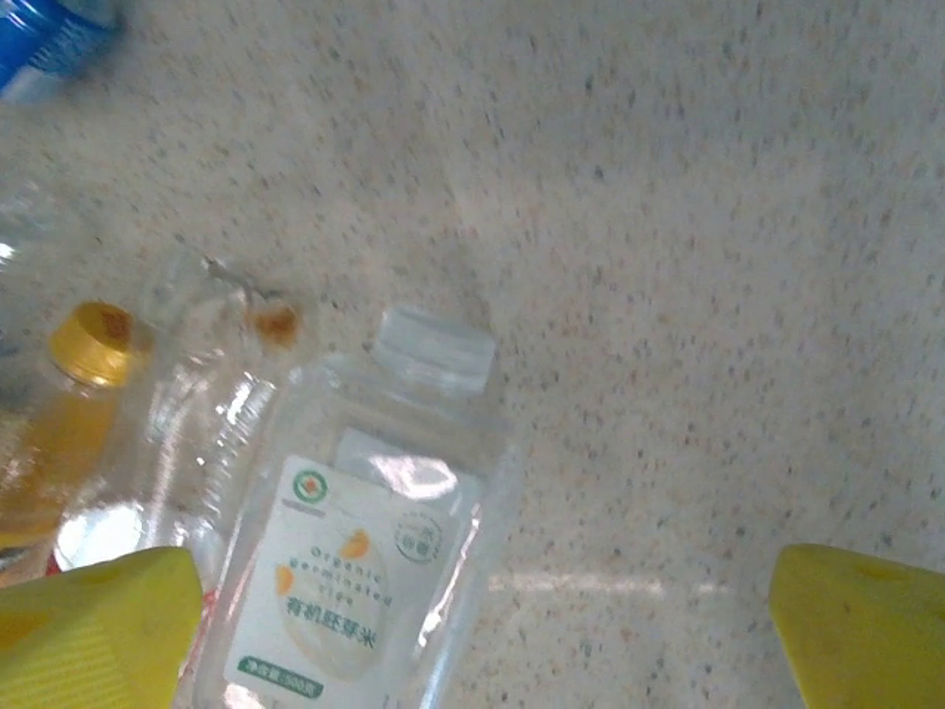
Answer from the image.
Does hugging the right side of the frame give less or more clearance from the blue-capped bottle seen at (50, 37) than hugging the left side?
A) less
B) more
B) more
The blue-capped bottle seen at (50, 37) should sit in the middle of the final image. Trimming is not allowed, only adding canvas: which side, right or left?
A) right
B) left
B) left
